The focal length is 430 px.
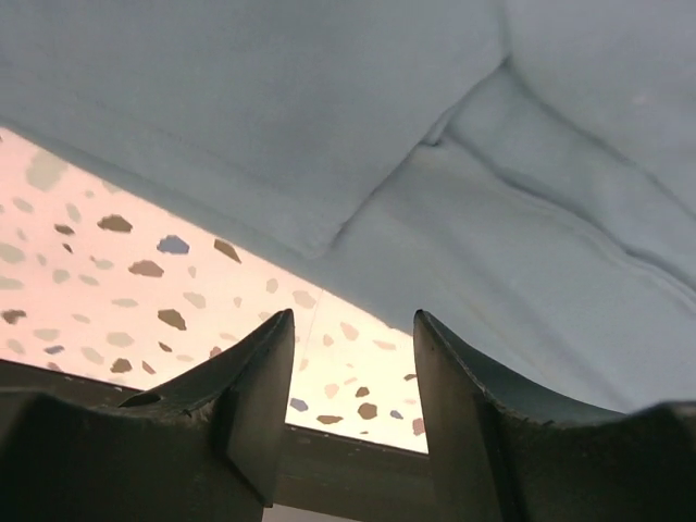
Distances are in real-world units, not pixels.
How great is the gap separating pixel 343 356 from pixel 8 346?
0.775ft

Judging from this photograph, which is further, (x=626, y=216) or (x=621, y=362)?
(x=621, y=362)

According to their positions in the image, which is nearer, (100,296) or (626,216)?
(626,216)

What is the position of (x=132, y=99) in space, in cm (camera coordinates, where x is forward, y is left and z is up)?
(19.2, 10.2, 7.6)

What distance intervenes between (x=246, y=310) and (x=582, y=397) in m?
0.228

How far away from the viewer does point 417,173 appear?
0.664 ft

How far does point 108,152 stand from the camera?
0.207 metres

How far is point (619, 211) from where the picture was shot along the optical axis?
0.675ft

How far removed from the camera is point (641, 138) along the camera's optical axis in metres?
0.185

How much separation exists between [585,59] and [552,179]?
52mm

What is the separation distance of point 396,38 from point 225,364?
144mm

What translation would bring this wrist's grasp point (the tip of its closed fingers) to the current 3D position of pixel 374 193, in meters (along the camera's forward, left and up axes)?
(0.061, -0.010, 0.055)

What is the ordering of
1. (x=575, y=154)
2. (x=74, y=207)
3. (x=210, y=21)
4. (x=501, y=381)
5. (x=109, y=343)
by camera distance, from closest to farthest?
(x=501, y=381) → (x=210, y=21) → (x=575, y=154) → (x=74, y=207) → (x=109, y=343)

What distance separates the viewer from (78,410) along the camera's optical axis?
0.040 m

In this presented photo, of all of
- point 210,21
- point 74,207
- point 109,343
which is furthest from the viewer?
point 109,343

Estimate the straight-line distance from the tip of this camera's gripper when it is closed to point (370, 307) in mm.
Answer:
103

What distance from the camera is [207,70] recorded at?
0.183 m

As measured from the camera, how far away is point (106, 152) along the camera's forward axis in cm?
20.7

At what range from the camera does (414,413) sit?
30.6 centimetres

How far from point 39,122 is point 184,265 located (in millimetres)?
96

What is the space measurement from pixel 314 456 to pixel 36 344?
0.217 m

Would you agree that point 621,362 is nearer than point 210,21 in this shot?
No

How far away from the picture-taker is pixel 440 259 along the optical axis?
9.02 inches

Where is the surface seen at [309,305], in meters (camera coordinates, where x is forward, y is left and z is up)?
(0.254, 0.028, -0.022)

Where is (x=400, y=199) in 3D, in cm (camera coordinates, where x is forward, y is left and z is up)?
(21.1, -2.2, 3.4)

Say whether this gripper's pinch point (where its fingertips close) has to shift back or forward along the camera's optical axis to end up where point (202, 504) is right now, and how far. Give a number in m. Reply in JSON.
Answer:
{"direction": "back", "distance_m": 0.082}

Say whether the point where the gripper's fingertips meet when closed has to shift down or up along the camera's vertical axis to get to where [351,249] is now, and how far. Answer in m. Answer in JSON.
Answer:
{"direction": "up", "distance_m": 0.028}
